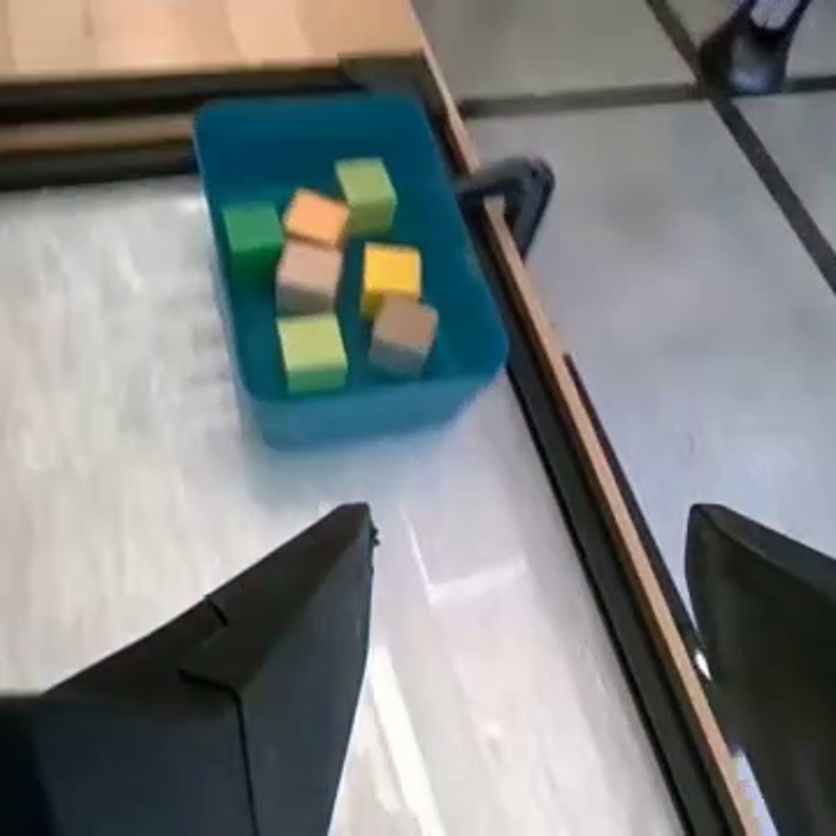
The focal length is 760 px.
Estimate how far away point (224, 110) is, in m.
0.395
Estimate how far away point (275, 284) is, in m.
0.423
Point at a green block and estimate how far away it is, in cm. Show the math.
Position in the image: (249, 219)
Endpoints: (253, 205), (253, 279)
Span in pixels = 279 - 205 = 74 px
Real span ≈ 4.1 cm
Distance = focal length × real span / span in pixels = 760 × 4.1 / 74 = 42.1 cm
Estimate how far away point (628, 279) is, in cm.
159.7
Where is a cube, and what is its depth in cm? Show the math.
Position in the image: (316, 368)
Endpoints: (285, 357), (342, 348)
Span in pixels = √((342 - 285)² + (357 - 348)²) = 58 px
Real span ≈ 2.8 cm
Distance = focal length × real span / span in pixels = 760 × 2.8 / 58 = 36.7 cm
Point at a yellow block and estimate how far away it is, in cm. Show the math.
Position in the image: (393, 263)
Endpoints: (363, 280), (421, 280)
Span in pixels = 421 - 363 = 58 px
Real span ≈ 3.1 cm
Distance = focal length × real span / span in pixels = 760 × 3.1 / 58 = 40.6 cm
